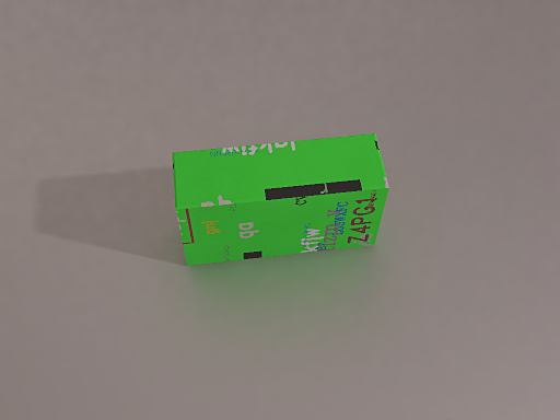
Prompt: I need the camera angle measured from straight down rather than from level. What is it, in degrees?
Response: 32

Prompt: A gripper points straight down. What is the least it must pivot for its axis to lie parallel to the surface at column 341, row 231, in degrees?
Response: 0

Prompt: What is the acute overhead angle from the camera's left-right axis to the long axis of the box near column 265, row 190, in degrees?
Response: 7

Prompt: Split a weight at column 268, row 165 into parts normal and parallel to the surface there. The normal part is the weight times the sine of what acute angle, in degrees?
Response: 90

